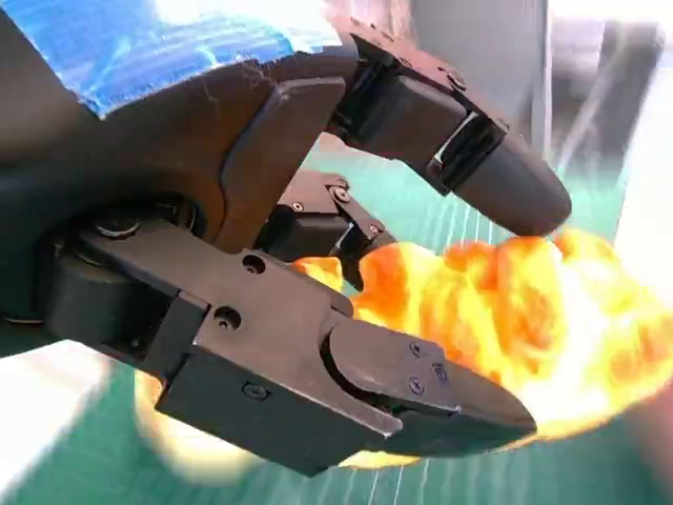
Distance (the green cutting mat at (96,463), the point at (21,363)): 9.5 cm
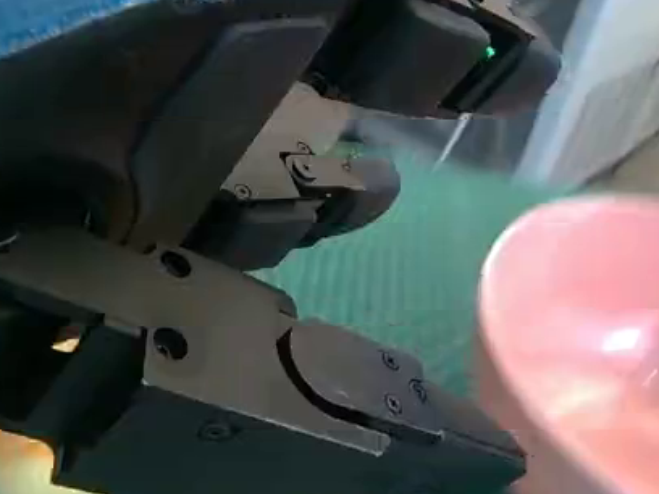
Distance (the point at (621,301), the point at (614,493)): 14.9 cm
